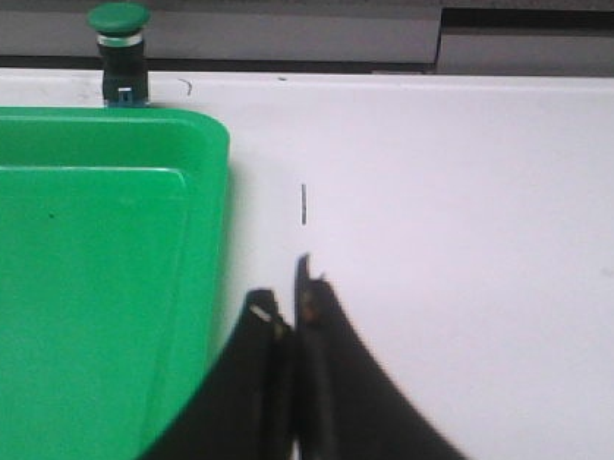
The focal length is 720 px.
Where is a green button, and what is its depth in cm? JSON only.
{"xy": [112, 18], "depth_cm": 43.9}
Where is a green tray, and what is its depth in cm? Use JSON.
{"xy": [16, 260], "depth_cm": 35.8}
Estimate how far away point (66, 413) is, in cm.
28.3
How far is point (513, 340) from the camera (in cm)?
32.3
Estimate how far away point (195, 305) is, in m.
0.299
